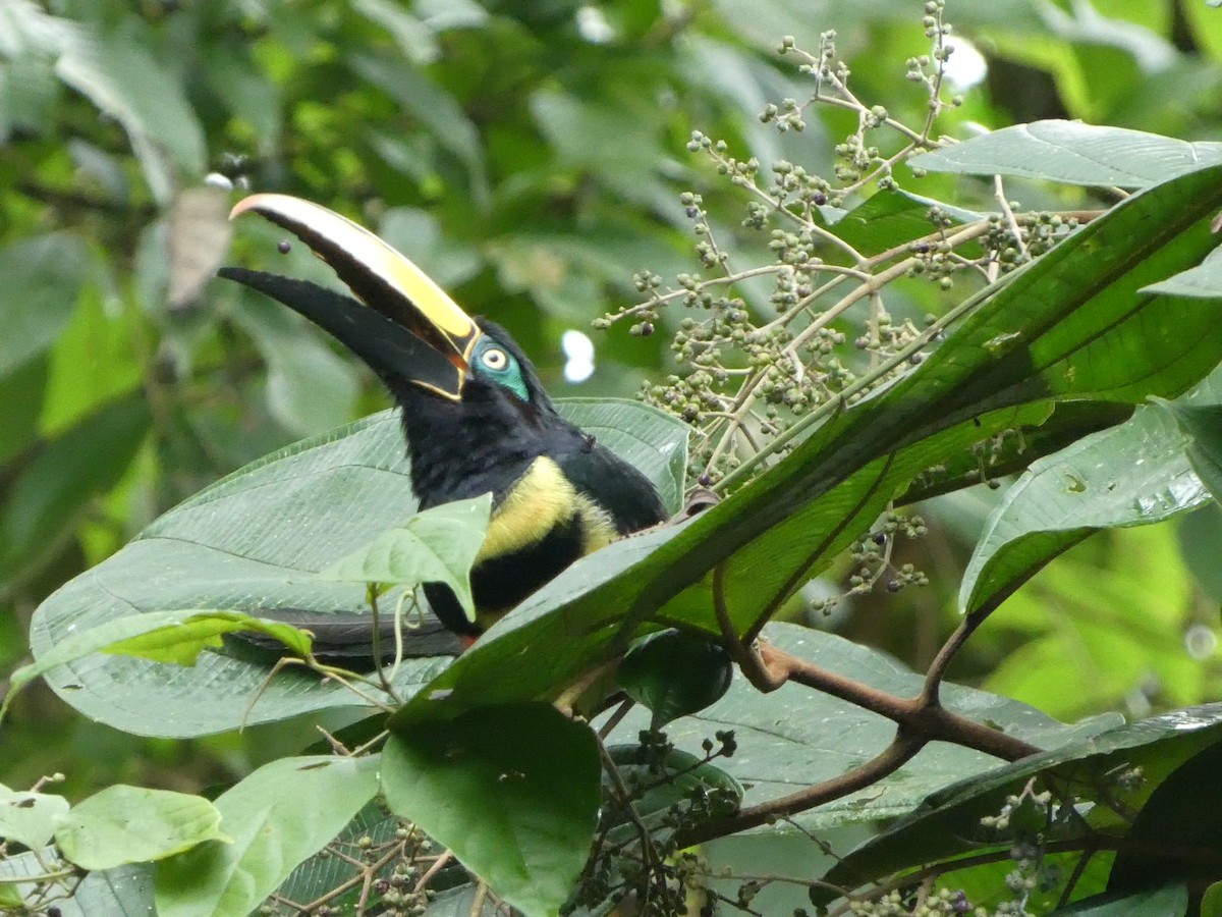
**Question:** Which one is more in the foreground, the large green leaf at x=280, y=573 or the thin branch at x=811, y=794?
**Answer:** The thin branch

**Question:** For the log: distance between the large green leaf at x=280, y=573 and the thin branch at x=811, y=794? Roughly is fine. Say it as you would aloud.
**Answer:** Twenty-six centimetres

